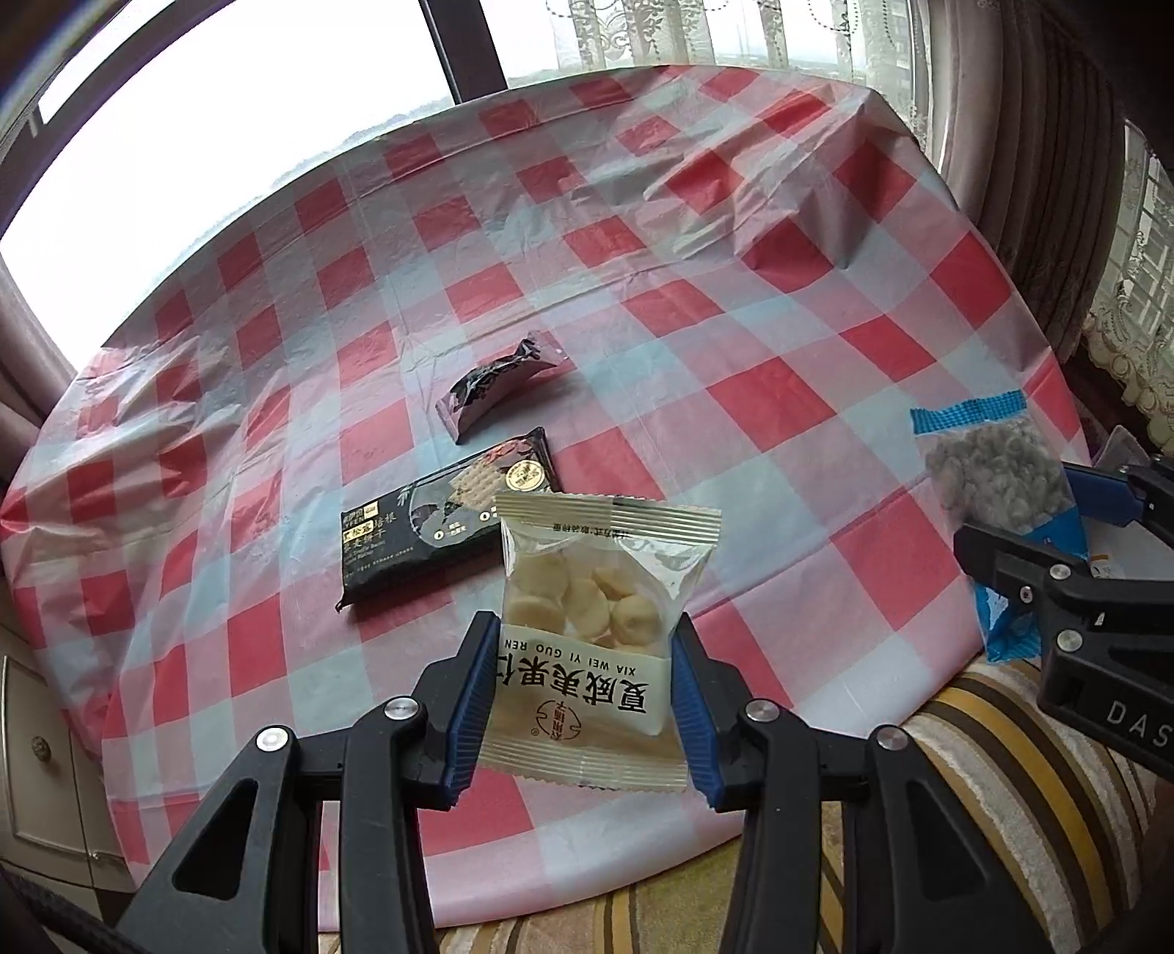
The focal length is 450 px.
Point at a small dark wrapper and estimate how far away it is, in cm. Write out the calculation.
Location: (500, 386)
Opposite edges: (442, 422), (551, 340)
Apparent span = sqrt((551 - 442)**2 + (422 - 340)**2) = 136 px
Actual span ~ 8.3 cm
Depth = focal length * actual span / apparent span = 450 * 8.3 / 136 = 27.5 cm
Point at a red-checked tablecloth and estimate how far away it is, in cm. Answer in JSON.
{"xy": [734, 294], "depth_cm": 28.8}
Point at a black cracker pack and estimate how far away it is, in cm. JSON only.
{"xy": [448, 522], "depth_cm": 21.1}
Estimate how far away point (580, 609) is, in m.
0.114
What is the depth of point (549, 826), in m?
0.144
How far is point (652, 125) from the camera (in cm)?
33.6
